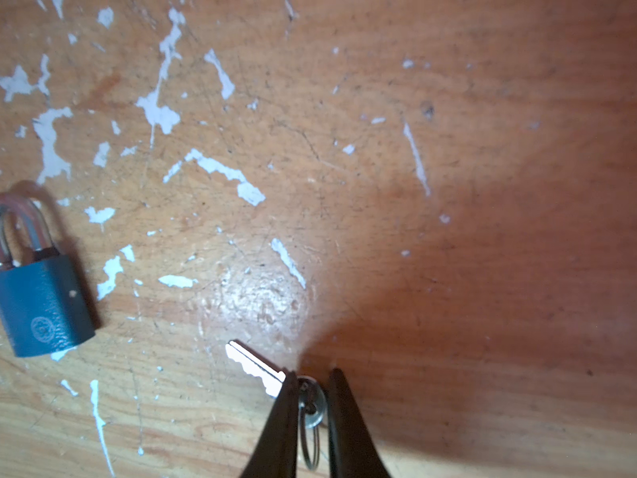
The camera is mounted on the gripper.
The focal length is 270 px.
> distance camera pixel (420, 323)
roughly 8.8 centimeters
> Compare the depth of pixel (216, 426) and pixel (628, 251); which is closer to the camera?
pixel (628, 251)
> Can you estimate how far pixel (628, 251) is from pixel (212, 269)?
roughly 12.6 centimeters
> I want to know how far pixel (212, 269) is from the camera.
roughly 10.0 centimeters
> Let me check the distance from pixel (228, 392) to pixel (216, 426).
roughly 1.8 centimeters
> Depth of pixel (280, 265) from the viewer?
roughly 9.4 centimeters
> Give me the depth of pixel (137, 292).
roughly 11.0 centimeters
